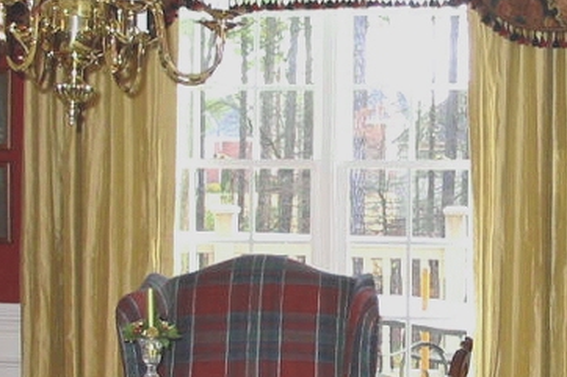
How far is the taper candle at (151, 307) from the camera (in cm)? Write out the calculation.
Edges: (151, 287), (151, 328)
Actual size ≈ 9.1 cm
Size in pixels = 328 - 287 = 41 px
Focal length ≈ 1360 px
Depth = focal length × actual size / size in pixels = 1360 × 9.1 / 41 = 301.9 cm
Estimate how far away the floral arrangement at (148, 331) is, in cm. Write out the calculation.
Edges: (123, 327), (180, 336)
Actual size ≈ 13.0 cm
Size in pixels = √((180 - 123)² + (336 - 327)²) = 58 px
Depth = focal length × actual size / size in pixels = 1360 × 13.0 / 58 = 304.8 cm
